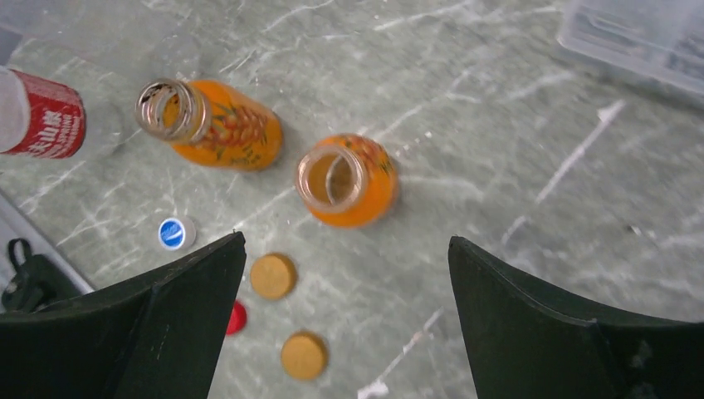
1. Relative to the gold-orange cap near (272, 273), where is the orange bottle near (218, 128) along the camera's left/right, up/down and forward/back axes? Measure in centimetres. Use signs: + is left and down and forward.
+1.9, -11.3, -7.4
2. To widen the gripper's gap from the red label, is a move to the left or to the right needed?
right
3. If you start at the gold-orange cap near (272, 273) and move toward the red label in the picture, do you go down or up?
up
